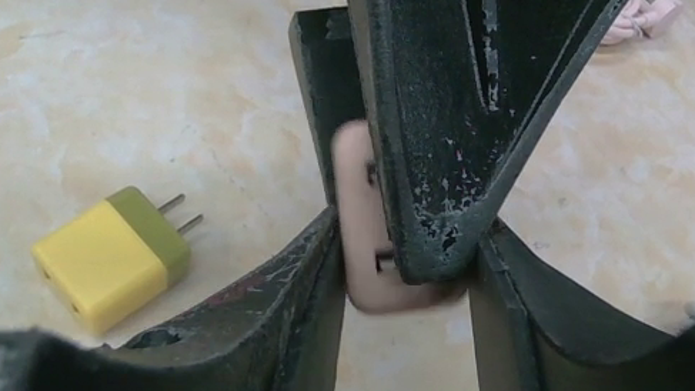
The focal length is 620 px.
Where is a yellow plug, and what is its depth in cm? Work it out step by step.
Pixel: (113, 259)
Opposite edges: (95, 206), (156, 295)
Span in the image = sqrt((156 - 95)^2 + (295 - 206)^2) = 108 px
True span: about 4.3 cm
Distance = focal length * true span / span in the image = 620 * 4.3 / 108 = 24.7 cm
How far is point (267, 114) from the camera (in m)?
0.333
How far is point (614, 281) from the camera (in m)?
0.354
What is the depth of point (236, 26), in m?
0.360
